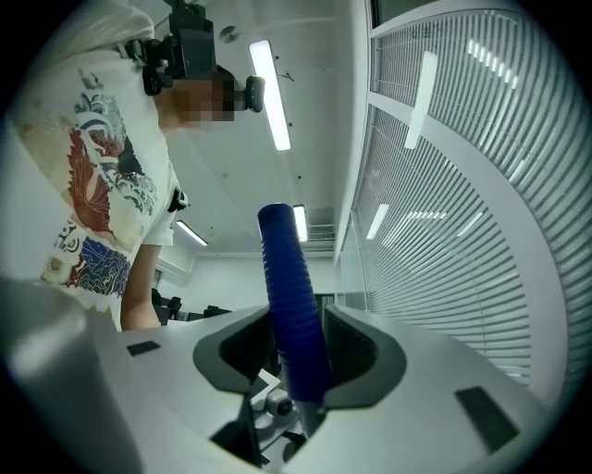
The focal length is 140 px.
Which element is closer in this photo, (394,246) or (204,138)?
(394,246)

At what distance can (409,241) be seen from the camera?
0.617 metres

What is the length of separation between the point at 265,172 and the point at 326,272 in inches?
134.09

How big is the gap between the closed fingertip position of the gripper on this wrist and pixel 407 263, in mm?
798

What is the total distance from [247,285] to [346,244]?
362.0 centimetres

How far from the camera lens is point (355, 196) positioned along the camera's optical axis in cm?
160.3

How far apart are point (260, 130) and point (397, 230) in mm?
2682

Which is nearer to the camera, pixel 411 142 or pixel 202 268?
pixel 411 142

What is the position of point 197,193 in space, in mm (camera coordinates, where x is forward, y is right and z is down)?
(3155, -2705, -1124)

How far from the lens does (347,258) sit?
233.7cm

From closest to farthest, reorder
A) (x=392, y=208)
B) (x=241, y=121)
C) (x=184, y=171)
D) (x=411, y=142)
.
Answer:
(x=411, y=142) < (x=392, y=208) < (x=241, y=121) < (x=184, y=171)

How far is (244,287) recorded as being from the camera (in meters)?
4.397

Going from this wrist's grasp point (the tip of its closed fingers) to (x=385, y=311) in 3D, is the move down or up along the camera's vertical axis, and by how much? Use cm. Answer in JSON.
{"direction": "down", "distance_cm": 50.4}

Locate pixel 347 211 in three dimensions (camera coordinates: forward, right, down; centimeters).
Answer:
(209.7, 75.6, -38.4)

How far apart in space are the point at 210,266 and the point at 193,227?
5.362ft

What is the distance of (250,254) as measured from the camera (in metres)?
4.736

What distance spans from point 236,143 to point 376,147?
8.437 ft

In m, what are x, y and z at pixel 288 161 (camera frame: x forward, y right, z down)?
(2.682, -0.225, -1.545)

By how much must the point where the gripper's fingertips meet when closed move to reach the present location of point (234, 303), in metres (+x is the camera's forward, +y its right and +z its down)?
(4.052, -2.149, 2.192)

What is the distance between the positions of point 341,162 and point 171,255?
233.93 inches

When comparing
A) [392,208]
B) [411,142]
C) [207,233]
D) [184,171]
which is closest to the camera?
[411,142]

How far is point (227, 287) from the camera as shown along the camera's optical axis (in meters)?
4.440

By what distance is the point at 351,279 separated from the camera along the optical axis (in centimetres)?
197.2

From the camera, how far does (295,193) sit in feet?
10.932

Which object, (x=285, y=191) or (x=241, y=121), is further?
(x=285, y=191)

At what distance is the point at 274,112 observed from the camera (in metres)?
1.238

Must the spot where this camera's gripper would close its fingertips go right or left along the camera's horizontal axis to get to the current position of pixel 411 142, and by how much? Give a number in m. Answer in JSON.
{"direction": "right", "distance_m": 0.530}
